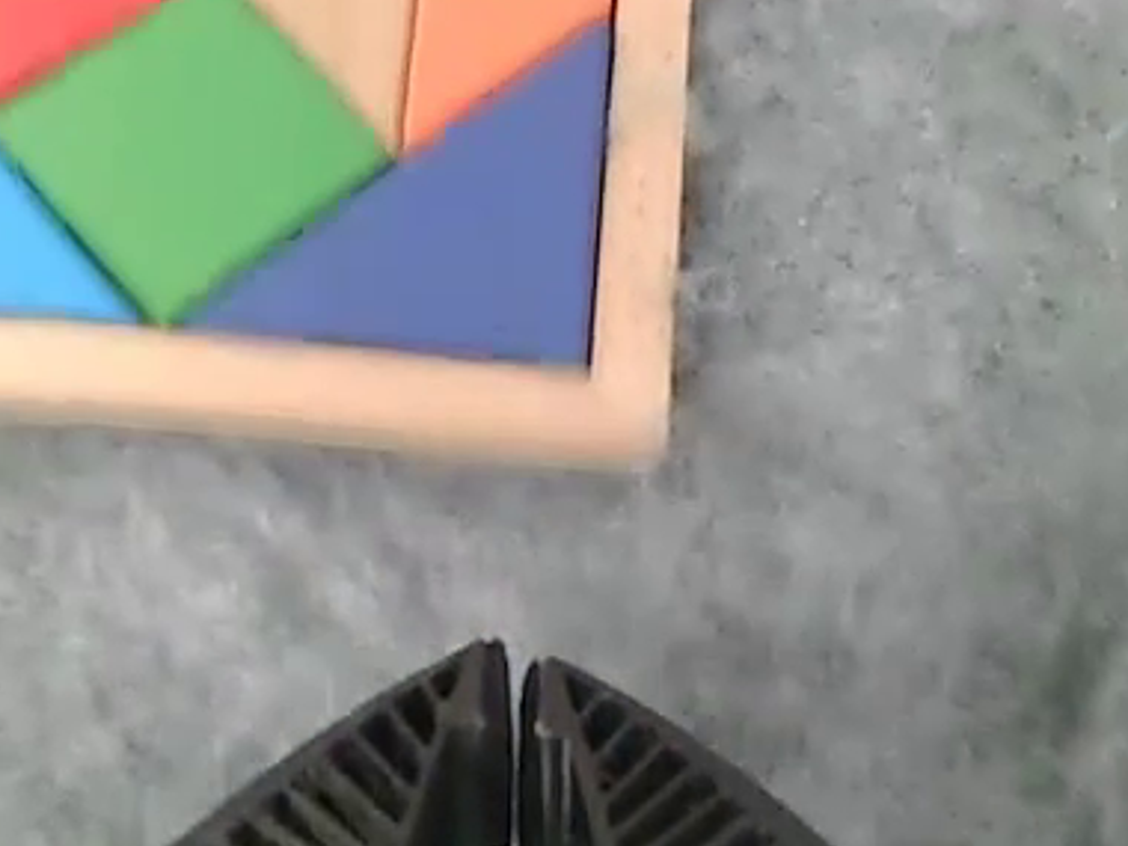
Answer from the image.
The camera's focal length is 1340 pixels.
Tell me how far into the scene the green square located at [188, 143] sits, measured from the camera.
Roughly 16.5 cm
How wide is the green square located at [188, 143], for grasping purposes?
Roughly 3.6 cm
